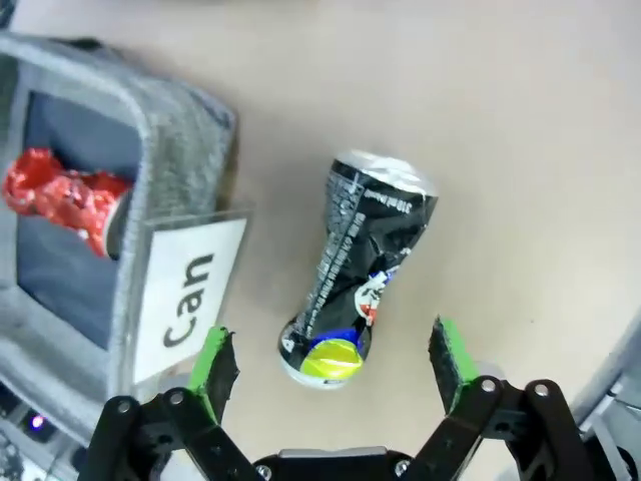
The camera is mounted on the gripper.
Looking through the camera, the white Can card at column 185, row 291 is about 20.6 cm away.
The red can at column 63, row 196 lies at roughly 19.4 cm from the camera.
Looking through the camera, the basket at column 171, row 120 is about 14.5 cm away.
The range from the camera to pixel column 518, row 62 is 17.4 cm.
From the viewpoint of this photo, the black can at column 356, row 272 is 17.6 cm away.
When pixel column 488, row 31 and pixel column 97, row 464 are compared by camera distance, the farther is pixel column 488, row 31.
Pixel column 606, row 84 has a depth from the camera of 16.6 cm.
